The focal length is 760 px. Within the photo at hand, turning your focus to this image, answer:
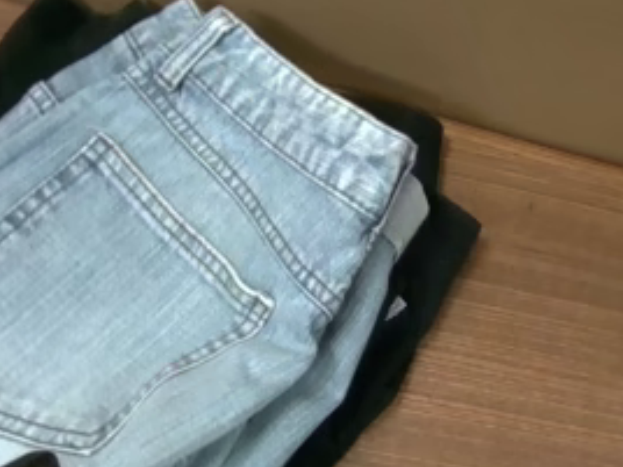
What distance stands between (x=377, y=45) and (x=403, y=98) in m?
0.052

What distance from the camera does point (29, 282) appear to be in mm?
387

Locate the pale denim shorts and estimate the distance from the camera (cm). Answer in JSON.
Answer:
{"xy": [138, 270], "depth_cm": 39.2}

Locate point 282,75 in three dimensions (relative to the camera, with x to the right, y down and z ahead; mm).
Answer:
(-13, -81, 393)

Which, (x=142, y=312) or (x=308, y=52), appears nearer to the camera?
(x=142, y=312)

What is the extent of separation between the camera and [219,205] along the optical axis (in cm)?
39.3

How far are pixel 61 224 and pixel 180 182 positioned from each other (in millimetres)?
60

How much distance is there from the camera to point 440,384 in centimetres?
41.5

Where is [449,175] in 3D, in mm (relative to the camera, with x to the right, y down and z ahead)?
(88, -37, 468)

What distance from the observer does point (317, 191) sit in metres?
0.359

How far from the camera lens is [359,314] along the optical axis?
1.215 ft

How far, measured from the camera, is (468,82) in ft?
1.450

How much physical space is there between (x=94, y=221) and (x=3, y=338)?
0.067 meters

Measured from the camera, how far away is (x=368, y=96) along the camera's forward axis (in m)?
0.486

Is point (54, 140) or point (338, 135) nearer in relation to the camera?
point (338, 135)

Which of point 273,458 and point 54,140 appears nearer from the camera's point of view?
point 273,458

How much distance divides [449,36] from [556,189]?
12.5cm

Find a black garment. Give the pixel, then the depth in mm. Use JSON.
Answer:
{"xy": [403, 291], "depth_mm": 412}

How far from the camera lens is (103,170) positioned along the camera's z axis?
0.405 m
